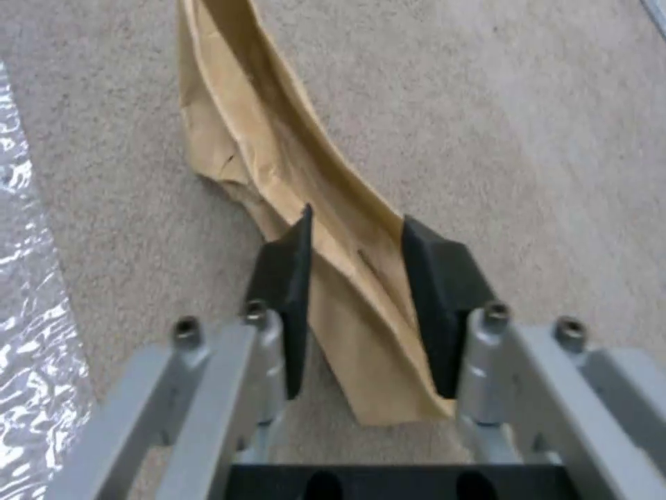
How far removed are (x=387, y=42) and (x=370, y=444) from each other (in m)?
0.206

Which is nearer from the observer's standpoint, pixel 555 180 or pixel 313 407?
pixel 313 407

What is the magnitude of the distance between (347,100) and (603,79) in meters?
0.299

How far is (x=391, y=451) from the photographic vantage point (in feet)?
0.595

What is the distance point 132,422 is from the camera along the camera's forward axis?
61mm

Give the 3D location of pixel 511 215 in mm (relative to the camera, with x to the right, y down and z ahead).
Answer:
(126, -19, 241)

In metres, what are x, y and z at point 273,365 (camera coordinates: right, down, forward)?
(-0.015, 0.021, 0.083)

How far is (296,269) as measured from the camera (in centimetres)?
9.8

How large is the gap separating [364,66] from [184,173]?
0.130 meters

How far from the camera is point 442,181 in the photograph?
22.8cm

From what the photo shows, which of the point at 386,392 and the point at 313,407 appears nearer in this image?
the point at 386,392

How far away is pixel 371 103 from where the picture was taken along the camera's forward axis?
8.93 inches

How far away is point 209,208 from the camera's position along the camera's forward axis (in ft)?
0.627

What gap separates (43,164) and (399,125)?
20.2cm

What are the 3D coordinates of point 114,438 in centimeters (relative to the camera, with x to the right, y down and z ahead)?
(-3.8, 2.4, 5.8)

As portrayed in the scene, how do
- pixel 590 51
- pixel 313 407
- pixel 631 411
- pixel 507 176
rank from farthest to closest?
1. pixel 590 51
2. pixel 507 176
3. pixel 313 407
4. pixel 631 411

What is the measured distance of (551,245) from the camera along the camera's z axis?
24.6cm

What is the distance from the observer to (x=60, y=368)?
147mm

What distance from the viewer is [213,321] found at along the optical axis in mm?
172

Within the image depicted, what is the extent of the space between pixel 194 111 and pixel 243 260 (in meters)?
0.063

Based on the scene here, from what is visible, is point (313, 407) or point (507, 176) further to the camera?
point (507, 176)

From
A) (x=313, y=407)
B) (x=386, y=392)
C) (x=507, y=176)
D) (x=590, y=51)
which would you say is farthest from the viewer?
(x=590, y=51)

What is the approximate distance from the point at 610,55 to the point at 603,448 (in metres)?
0.446
